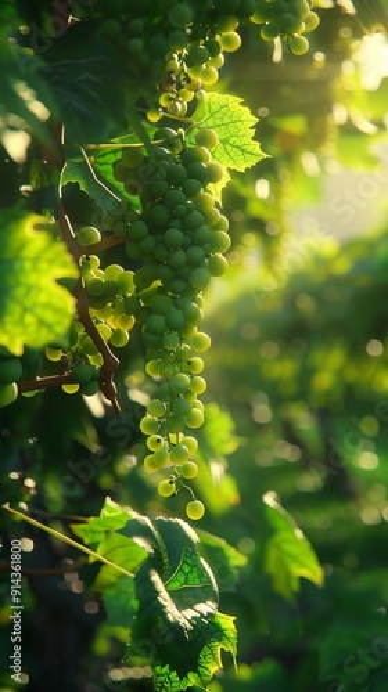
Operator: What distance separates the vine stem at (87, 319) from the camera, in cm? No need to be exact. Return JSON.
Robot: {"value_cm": 78}
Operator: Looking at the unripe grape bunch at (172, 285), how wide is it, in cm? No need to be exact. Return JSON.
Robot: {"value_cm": 8}
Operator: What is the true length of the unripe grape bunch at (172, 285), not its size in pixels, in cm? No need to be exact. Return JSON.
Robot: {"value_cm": 22}
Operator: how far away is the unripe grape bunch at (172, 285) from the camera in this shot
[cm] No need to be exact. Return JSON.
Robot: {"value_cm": 79}
